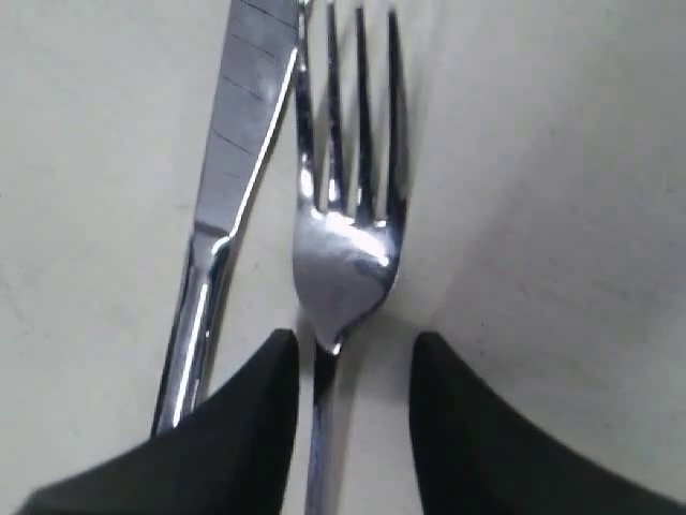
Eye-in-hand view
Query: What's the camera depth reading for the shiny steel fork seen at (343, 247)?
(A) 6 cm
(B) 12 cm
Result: B
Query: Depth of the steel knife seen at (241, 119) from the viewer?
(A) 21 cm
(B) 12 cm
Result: B
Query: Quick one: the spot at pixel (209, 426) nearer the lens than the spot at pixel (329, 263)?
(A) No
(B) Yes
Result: B
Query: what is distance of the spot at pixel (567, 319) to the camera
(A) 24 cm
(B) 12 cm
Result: B
